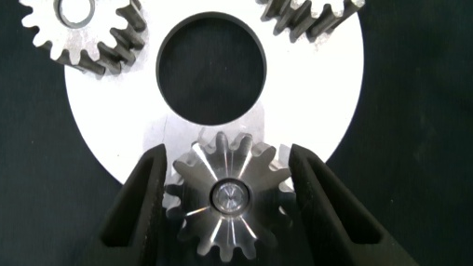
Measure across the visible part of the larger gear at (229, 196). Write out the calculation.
Actual size: about 4.3 cm
Endpoints: (225, 260), (233, 143)
Size in pixels = sqrt((233 - 225)^2 + (260 - 143)^2) = 117 px
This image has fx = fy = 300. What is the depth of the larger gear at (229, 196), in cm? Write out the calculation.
Depth = focal length * actual size / size in pixels = 300 * 4.3 / 117 = 11.0 cm
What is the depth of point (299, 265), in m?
0.154
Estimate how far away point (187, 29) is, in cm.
14.0
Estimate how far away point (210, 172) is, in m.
0.109
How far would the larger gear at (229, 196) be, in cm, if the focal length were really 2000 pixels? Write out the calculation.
Depth = focal length * actual size / size in pixels = 2000 * 4.3 / 117 = 73.5 cm
